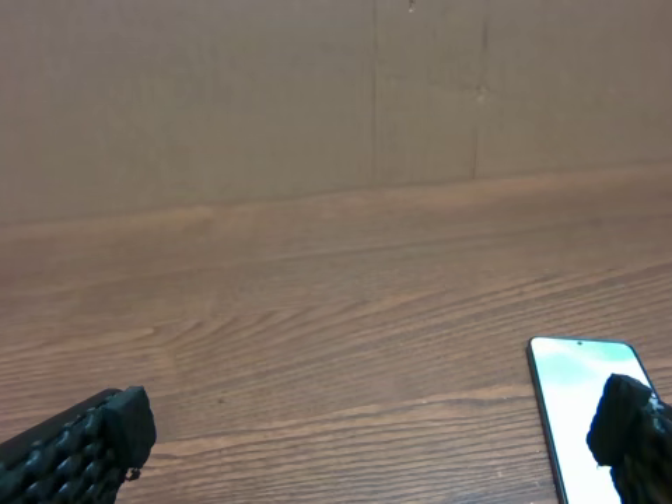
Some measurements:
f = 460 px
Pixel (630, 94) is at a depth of 62.4 cm.
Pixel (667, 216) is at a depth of 51.8 cm.
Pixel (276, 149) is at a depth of 58.9 cm.
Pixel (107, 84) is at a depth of 52.9 cm.
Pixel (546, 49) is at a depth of 58.0 cm.
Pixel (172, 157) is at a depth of 57.6 cm.
